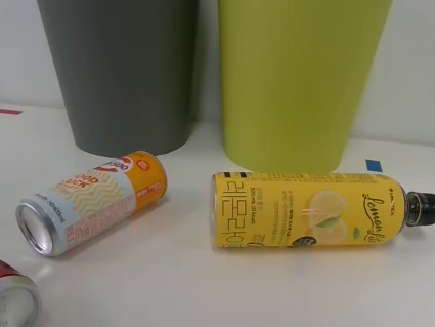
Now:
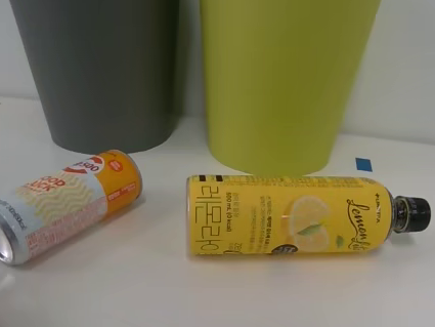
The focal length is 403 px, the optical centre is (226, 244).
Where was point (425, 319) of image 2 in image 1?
out of view
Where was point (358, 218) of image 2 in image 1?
[374, 211]
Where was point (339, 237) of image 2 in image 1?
[356, 229]
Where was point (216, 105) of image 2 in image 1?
[233, 109]
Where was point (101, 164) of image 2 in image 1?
[130, 163]
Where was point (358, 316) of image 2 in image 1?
[376, 301]
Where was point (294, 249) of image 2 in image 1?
[313, 241]
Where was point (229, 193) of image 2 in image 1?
[253, 188]
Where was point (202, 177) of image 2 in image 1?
[227, 174]
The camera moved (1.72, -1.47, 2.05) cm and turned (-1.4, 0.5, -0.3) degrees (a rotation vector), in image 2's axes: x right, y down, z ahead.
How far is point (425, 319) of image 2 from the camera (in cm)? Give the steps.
In image 1: out of view, so can't triangulate
Estimated depth ~ 29.3 cm
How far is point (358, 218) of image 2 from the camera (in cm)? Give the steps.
In image 1: (374, 211)
Lens distortion: small
With the camera's turn undone = (374, 211) rotated by (1.4, -0.5, 0.3) degrees = (371, 202)
Parallax in y = 202 - 218 = -16 px
Pixels from centre = 202 - 244 = -42 px
Depth = (focal length * move down - pixels from centre * move ahead) / parallax = (403 * (-1.47) - (-42) * 2.05) / (-16) = (-592.41 - (-86.1)) / (-16) = -506.31 / (-16) = 31.6 cm
